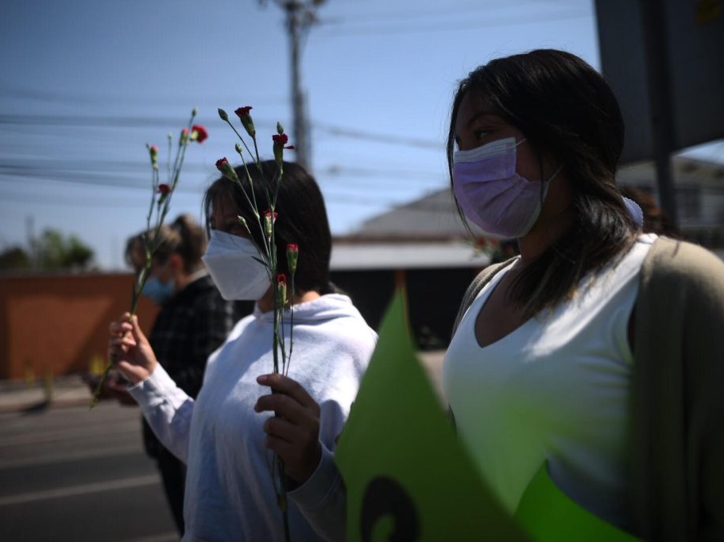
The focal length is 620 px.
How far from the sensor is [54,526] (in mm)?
4865

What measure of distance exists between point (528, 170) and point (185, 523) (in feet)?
4.19

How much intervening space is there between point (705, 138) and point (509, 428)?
191cm

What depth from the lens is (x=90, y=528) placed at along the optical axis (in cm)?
477

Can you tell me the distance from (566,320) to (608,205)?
0.25 meters

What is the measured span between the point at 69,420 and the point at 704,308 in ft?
38.5

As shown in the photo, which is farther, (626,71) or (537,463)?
(626,71)

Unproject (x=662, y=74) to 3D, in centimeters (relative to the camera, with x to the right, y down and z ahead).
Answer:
(121, -79, 251)

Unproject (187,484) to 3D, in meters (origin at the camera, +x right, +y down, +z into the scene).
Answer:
(-0.49, 0.60, 1.71)

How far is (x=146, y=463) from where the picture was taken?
702 cm

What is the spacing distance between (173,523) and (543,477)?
4636 mm

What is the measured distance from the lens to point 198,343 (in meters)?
2.87

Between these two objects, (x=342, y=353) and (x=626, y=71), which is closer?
(x=342, y=353)

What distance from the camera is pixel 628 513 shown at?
0.96 m

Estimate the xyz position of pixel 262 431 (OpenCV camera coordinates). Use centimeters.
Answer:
(-25, 40, 155)

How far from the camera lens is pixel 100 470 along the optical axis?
669cm

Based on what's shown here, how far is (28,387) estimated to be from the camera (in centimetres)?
1491

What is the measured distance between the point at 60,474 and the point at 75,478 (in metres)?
0.41

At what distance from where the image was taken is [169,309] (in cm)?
308

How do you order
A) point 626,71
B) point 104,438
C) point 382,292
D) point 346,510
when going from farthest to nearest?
point 382,292, point 104,438, point 626,71, point 346,510

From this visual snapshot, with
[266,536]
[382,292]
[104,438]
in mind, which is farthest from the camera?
[382,292]

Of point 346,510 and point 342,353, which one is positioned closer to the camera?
point 346,510

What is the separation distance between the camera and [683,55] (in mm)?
2453
